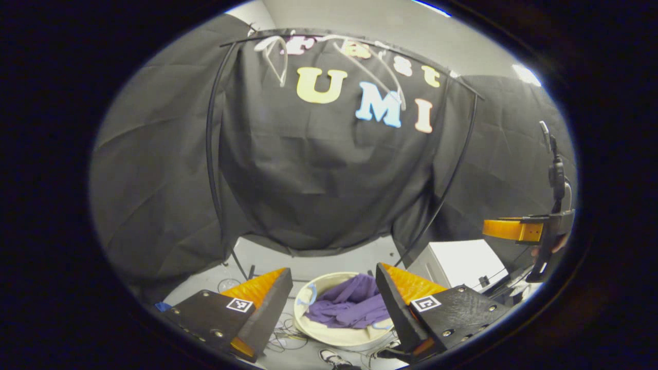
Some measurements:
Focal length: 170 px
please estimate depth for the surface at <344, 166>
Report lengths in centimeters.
108 centimeters.

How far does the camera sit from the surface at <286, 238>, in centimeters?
122 centimeters.

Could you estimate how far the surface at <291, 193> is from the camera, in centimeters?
111 centimeters.

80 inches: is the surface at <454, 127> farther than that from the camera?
No.

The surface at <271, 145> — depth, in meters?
1.02 meters.

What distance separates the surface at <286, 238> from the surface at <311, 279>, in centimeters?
43 centimeters.

